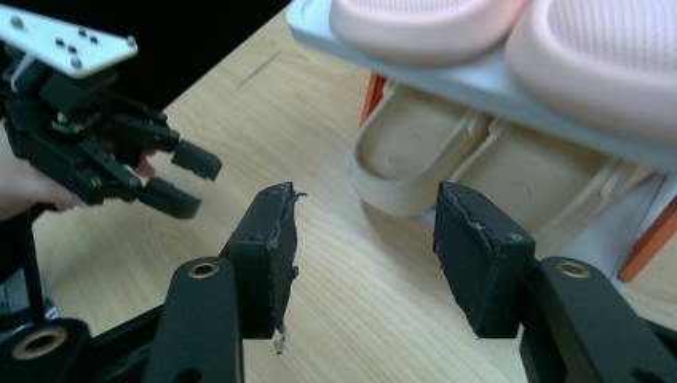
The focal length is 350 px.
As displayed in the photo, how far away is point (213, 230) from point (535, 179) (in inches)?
11.68

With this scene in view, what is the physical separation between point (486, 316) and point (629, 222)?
0.836ft

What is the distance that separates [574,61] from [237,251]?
154 mm

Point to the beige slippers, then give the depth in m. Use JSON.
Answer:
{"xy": [447, 169], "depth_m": 0.263}

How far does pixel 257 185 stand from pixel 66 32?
0.20 m

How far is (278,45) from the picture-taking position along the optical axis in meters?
0.49

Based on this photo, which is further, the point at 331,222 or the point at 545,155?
the point at 331,222

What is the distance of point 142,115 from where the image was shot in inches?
11.33

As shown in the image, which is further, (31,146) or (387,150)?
(387,150)

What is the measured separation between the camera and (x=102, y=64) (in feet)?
0.75

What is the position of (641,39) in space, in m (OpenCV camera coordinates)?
(0.124, -0.062, 0.141)

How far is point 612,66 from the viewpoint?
13.8 centimetres

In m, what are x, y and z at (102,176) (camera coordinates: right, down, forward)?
(-0.161, -0.010, 0.236)

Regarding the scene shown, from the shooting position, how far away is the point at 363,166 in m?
0.28

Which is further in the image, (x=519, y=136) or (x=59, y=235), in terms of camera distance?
(x=59, y=235)

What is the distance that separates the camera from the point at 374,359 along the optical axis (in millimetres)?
259

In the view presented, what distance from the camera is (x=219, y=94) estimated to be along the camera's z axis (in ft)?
1.54

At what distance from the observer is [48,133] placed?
0.23 m
